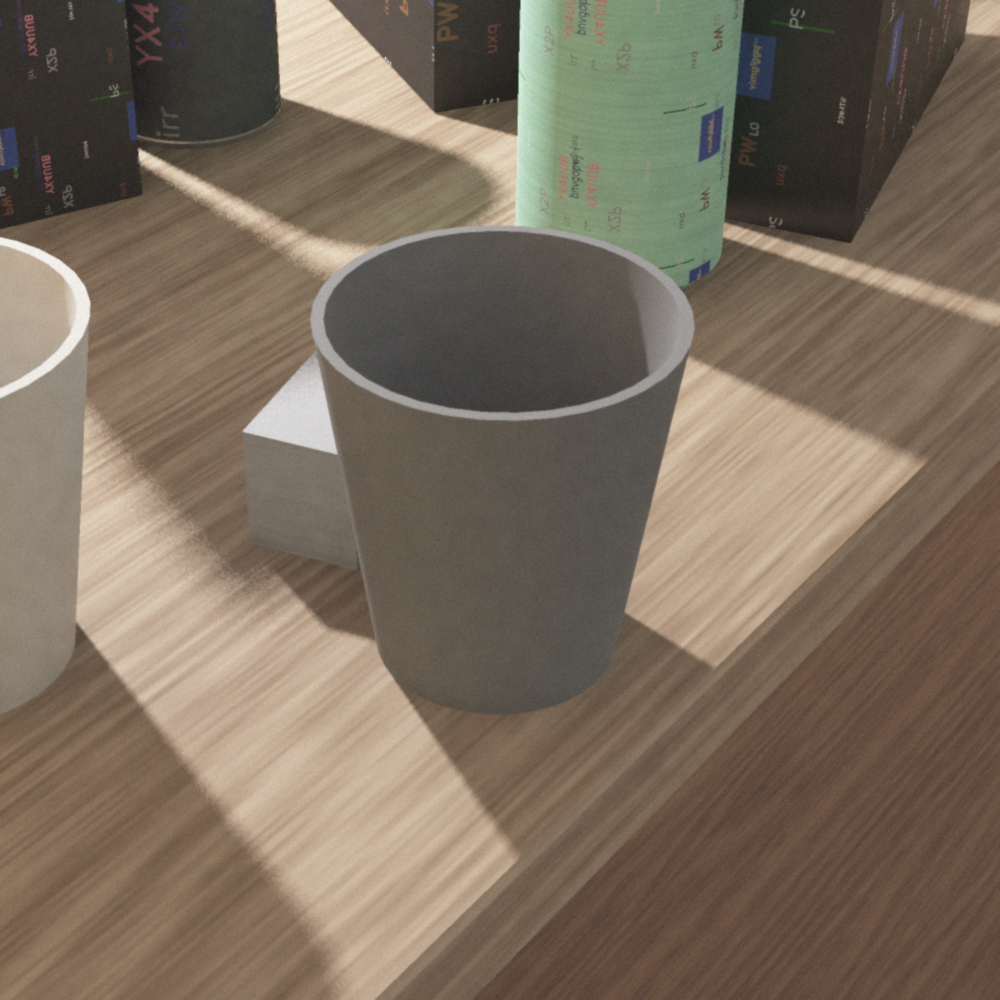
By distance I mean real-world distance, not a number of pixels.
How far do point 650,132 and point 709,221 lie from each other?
0.046 metres

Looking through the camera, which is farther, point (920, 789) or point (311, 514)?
point (920, 789)

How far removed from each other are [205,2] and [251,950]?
0.399 metres

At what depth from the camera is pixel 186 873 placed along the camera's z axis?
1.527 feet

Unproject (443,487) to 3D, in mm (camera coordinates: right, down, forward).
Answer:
(-13, -3, 461)

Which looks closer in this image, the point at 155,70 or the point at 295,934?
the point at 295,934

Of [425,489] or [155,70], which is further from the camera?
[155,70]

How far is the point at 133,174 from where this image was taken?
0.729 m

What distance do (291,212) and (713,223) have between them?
0.503 feet

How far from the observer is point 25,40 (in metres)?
0.682

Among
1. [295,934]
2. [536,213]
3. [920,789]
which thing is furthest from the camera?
[920,789]

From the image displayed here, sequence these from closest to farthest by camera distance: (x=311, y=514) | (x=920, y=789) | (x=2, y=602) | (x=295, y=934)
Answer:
(x=295, y=934), (x=2, y=602), (x=311, y=514), (x=920, y=789)

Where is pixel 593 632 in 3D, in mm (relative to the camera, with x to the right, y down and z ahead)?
(23, 32, 504)

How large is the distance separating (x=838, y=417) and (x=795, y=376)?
0.025m

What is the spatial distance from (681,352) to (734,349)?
7.50 inches

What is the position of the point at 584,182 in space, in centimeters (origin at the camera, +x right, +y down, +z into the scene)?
(2.7, -10.0, 65.1)

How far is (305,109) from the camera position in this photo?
79.7 cm

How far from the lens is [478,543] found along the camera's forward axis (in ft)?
1.545

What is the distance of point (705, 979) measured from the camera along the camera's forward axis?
1.533 metres

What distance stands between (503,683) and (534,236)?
11.2 centimetres

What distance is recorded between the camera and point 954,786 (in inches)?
67.23

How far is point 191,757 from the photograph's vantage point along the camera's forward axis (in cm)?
49.7

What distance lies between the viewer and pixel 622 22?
0.618 meters
